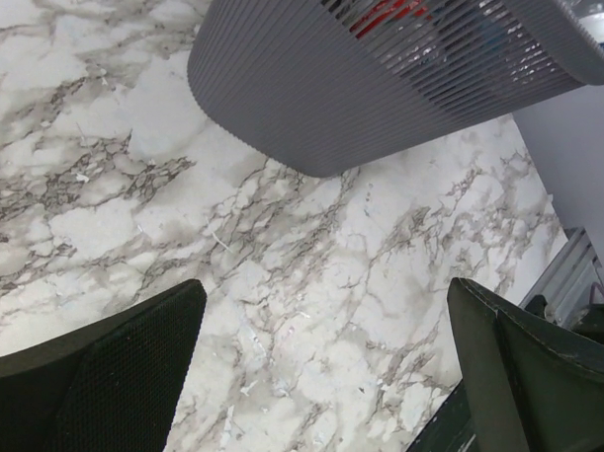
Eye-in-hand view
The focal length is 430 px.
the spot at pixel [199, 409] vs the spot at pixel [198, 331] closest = the spot at pixel [198, 331]
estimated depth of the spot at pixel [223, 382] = 37.8 centimeters
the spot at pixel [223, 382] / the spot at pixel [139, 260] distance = 12.7 centimeters
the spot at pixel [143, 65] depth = 39.8 centimeters
